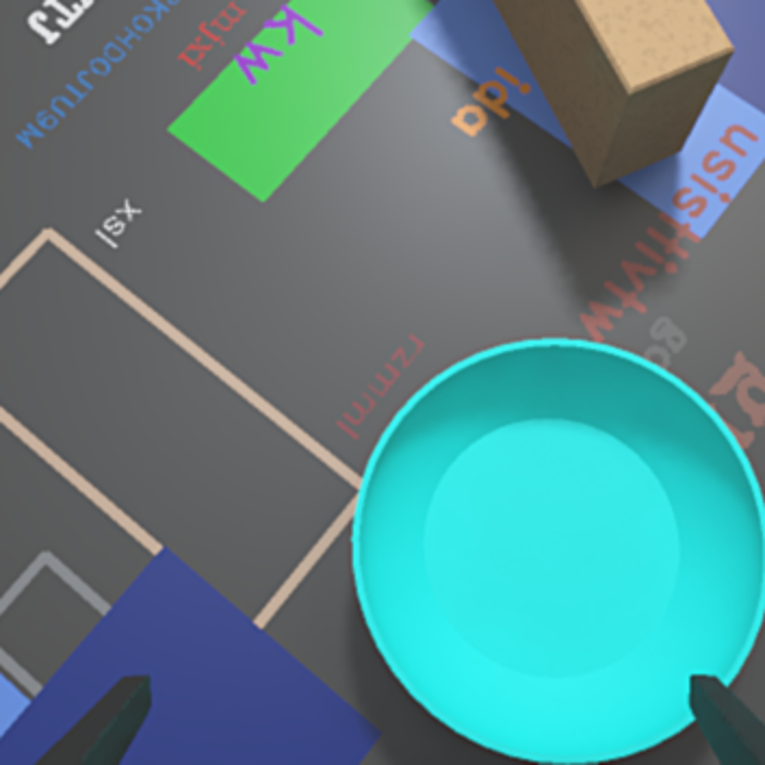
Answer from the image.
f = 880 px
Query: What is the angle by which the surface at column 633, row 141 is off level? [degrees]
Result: 90
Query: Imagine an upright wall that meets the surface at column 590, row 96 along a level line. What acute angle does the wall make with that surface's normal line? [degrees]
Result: 90
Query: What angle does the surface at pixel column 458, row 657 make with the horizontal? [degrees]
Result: 41
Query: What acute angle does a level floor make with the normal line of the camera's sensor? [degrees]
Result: 76
